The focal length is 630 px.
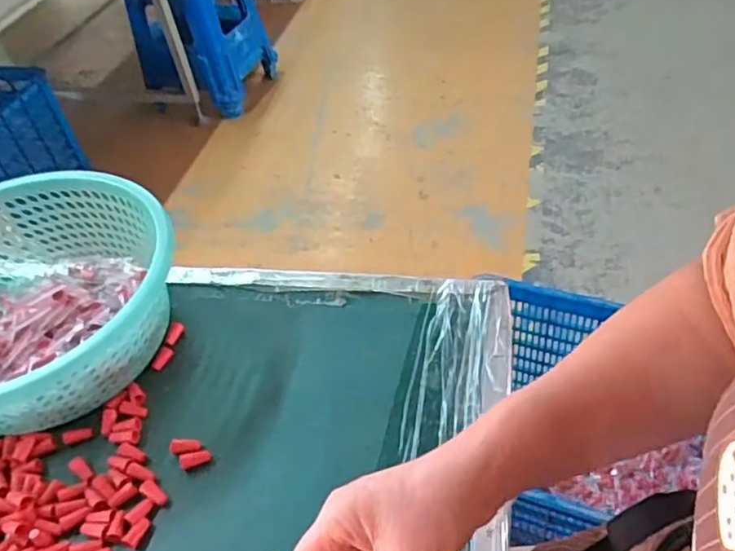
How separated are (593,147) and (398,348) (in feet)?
5.769

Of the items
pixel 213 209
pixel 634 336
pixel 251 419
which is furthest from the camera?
pixel 213 209

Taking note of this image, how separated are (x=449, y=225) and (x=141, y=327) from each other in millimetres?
1405

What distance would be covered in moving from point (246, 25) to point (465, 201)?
1.110 m

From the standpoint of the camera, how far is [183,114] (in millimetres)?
2520

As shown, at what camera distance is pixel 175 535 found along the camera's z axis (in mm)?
498

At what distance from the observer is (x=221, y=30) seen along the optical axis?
7.760ft

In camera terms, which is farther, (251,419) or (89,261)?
(89,261)

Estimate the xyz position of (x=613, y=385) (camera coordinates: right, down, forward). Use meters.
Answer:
(0.142, 0.063, 0.352)

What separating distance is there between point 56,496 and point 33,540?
0.036 m

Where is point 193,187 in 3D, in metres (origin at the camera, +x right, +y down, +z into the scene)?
(-0.539, -0.277, 2.069)

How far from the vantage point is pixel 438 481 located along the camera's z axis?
0.330 meters

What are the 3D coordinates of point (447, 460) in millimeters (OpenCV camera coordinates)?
(44, 101, 340)

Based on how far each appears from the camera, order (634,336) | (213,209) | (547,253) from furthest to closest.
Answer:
(213,209) → (547,253) → (634,336)

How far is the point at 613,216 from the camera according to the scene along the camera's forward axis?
1844 millimetres

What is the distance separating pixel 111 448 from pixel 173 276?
20.7cm

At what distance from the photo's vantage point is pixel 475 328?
23.20 inches

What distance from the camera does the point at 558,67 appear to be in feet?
8.418

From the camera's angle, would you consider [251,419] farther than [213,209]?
No

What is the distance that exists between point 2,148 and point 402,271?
1.243 metres

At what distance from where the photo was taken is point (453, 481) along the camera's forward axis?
0.328m

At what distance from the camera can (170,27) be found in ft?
7.520

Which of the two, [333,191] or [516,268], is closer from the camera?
[516,268]
